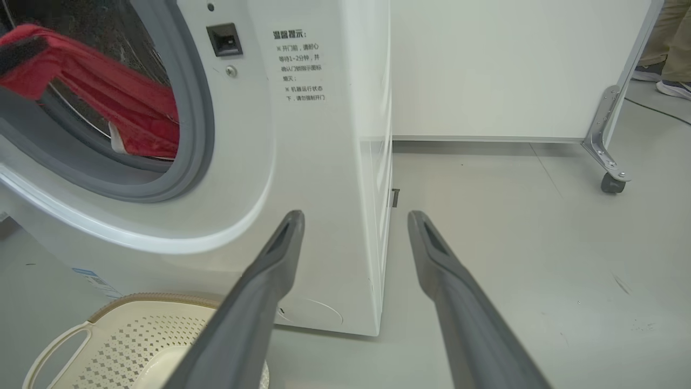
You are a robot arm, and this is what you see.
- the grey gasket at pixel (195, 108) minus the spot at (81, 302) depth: -13.1 inches.
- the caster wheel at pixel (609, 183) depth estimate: 24.4 inches.
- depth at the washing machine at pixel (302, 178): 8.8 inches.
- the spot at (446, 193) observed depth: 27.2 inches.
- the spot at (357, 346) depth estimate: 16.6 inches.
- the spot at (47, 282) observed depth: 23.6 inches.
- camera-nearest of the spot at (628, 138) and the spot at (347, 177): The spot at (347, 177).
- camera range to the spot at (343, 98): 6.9 inches.
